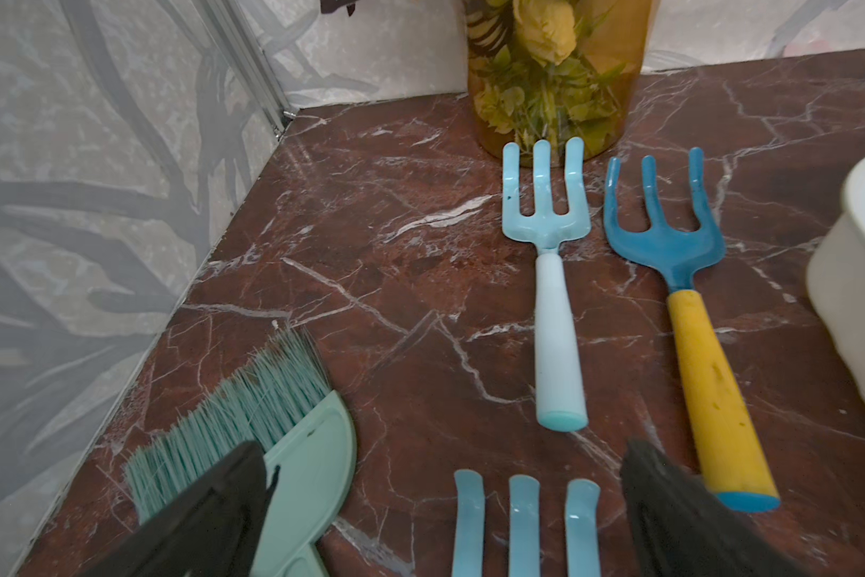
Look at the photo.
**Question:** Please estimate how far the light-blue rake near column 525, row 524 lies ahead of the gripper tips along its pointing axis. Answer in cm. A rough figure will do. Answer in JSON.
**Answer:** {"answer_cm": 4}

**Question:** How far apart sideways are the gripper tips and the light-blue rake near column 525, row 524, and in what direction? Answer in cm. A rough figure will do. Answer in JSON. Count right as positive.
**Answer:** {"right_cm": 4}

